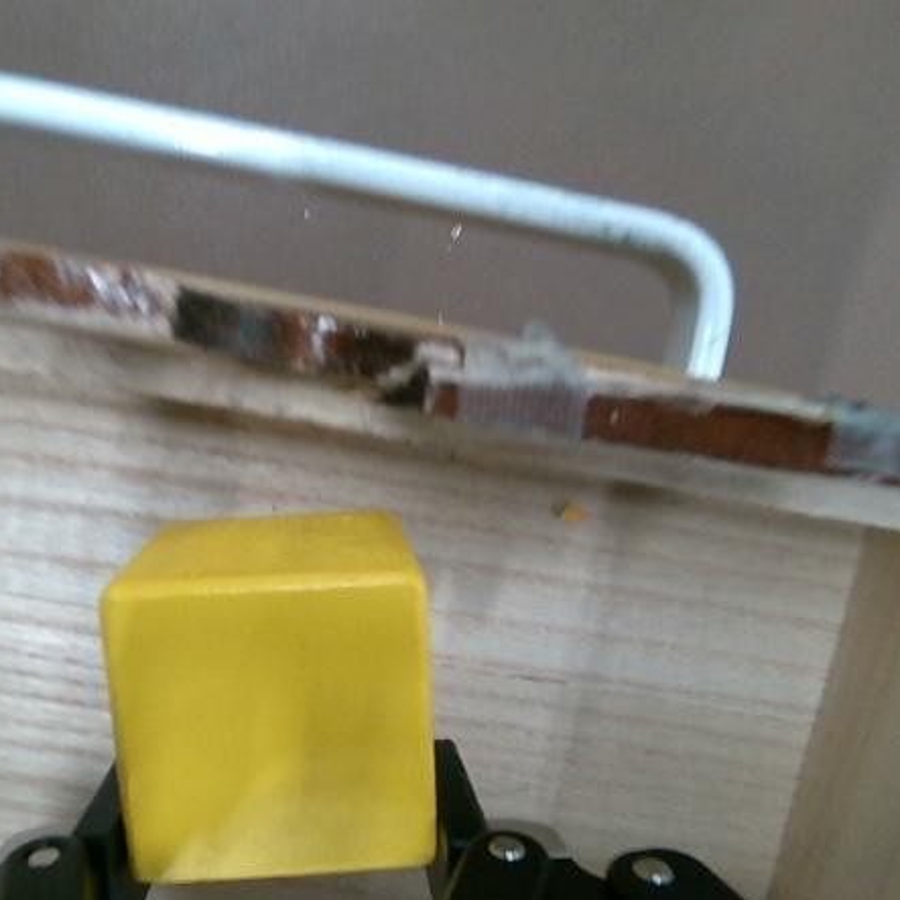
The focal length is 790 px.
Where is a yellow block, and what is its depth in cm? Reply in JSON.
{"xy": [267, 638], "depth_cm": 11.4}
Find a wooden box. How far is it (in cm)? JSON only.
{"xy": [710, 594], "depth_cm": 19.8}
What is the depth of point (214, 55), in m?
0.27
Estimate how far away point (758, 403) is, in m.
0.12
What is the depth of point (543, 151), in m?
0.28
